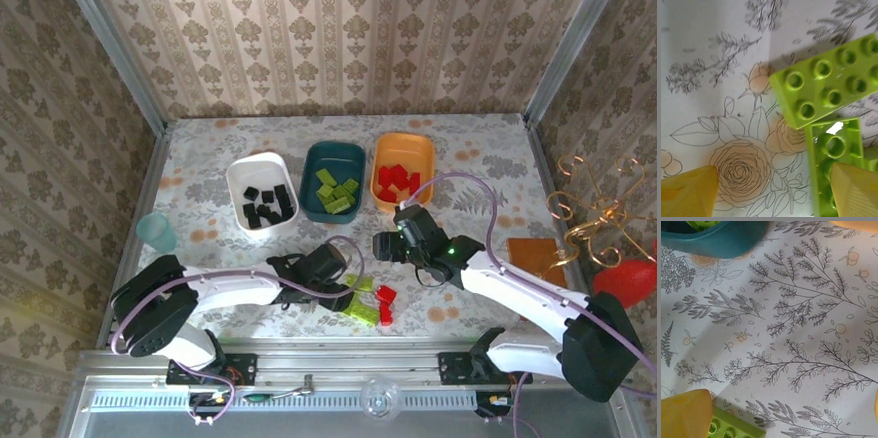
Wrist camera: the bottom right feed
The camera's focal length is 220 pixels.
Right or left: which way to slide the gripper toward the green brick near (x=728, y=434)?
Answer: left
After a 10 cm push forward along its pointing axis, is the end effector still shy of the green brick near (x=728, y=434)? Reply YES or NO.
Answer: NO.
